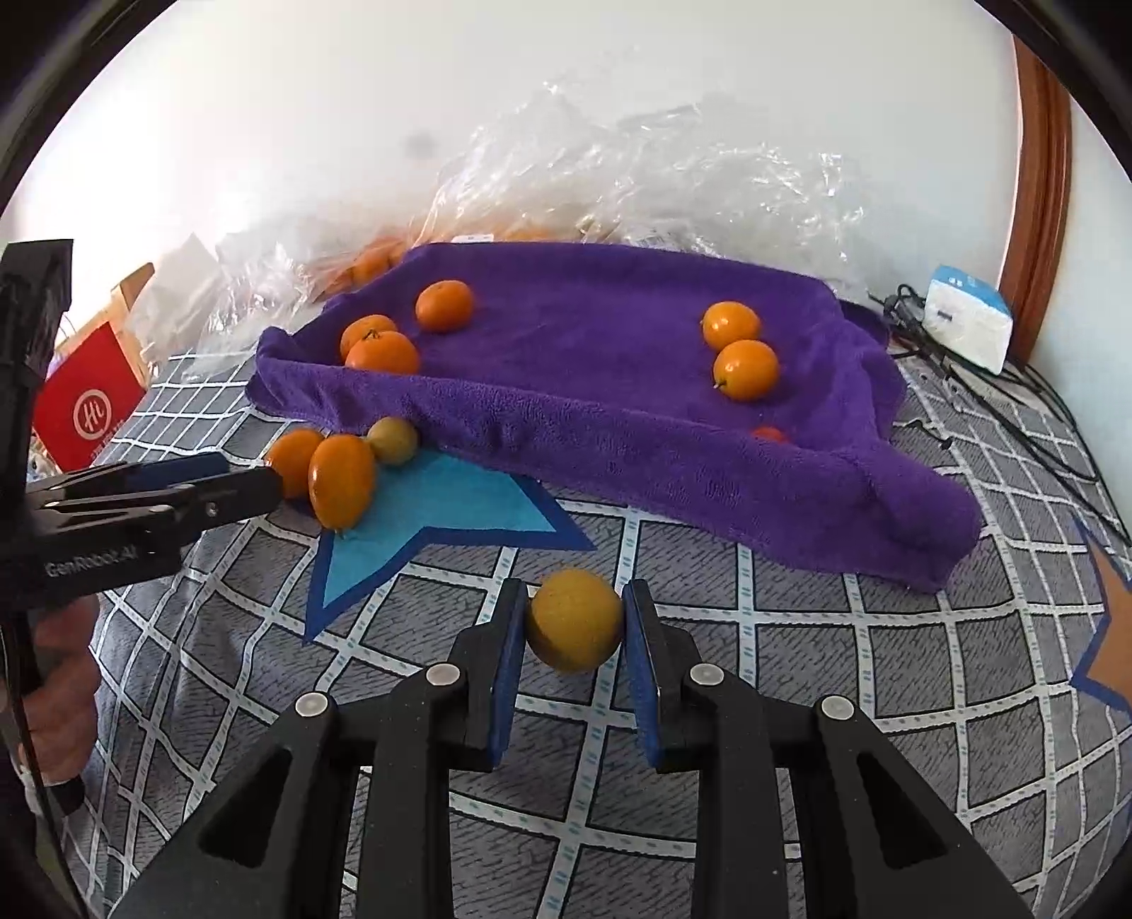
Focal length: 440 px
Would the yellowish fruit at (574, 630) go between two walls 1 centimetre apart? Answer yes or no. No.
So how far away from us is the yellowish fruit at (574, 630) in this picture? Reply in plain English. Measured from the camera, the yellowish fruit at (574, 630) is 4.0 inches away.
